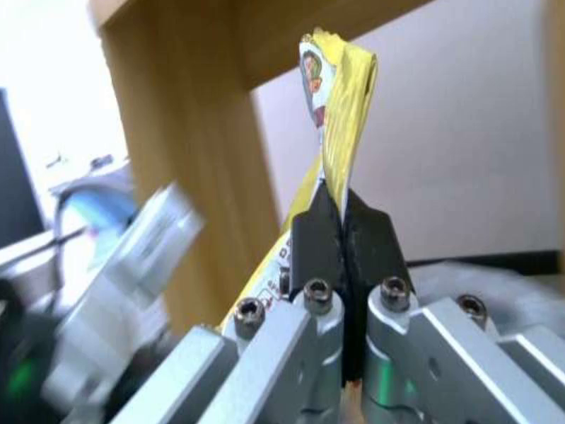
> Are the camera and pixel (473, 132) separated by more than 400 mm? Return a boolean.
true
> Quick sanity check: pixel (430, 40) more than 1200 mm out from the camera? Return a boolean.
false
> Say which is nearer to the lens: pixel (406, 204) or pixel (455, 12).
pixel (455, 12)
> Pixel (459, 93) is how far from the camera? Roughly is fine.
845 mm
